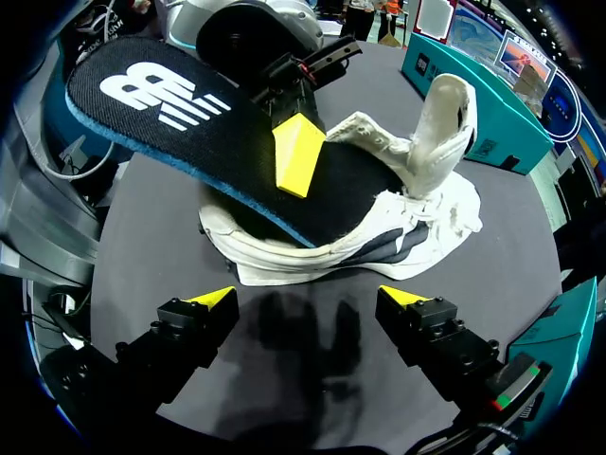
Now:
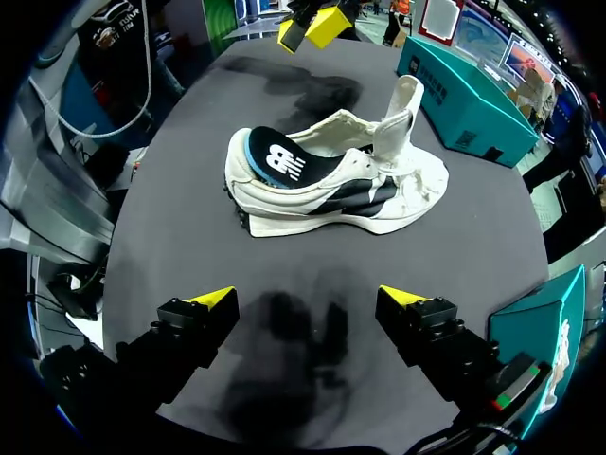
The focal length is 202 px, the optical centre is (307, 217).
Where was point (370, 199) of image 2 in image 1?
[397, 248]
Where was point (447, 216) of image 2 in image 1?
[471, 245]
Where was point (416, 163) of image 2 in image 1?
[450, 195]
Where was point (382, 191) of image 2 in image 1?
[411, 235]
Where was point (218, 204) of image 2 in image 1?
[202, 242]
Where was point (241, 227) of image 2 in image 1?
[228, 271]
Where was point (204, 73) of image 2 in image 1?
hidden
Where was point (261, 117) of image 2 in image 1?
hidden
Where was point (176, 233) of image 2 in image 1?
[157, 276]
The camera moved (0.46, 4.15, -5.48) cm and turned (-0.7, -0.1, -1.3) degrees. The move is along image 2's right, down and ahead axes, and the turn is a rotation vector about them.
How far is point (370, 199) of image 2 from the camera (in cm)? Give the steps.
Match in image 1: (397, 248)
Lens distortion: too large to triangulate
Depth ~ 19.5 cm
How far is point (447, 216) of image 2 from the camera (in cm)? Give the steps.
Match in image 1: (471, 245)
Lens distortion: too large to triangulate
Depth ~ 25.6 cm
